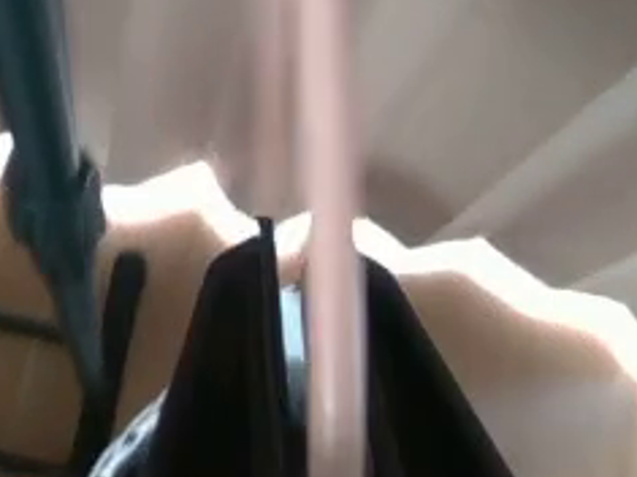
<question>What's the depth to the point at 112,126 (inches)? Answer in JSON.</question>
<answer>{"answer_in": 32}</answer>
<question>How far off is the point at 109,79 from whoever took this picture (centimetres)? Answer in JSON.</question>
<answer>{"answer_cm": 72}</answer>
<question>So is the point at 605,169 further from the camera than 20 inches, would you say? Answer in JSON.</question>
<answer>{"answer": true}</answer>
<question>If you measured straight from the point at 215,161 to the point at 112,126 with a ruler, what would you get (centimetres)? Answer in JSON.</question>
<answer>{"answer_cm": 14}</answer>
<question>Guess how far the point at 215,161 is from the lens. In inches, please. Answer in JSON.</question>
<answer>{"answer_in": 37}</answer>
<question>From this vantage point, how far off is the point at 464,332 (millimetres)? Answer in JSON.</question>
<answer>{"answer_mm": 1125}</answer>
